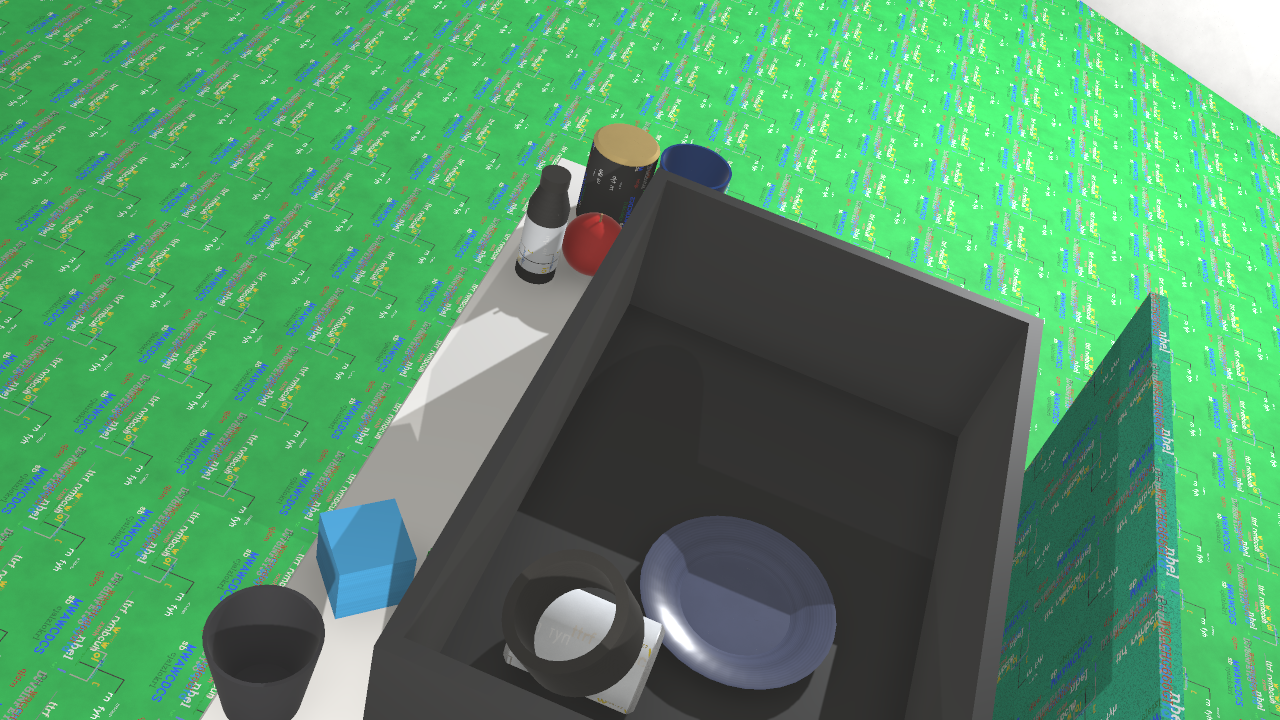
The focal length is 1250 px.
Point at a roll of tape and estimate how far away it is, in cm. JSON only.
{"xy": [549, 588], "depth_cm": 93.5}
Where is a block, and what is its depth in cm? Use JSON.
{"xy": [364, 557], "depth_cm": 96.4}
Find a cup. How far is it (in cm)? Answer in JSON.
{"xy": [263, 651], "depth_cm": 93.7}
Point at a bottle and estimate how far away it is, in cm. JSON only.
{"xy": [544, 226], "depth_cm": 126.5}
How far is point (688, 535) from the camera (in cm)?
111.0
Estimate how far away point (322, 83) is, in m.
2.501
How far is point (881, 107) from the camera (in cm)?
293.9
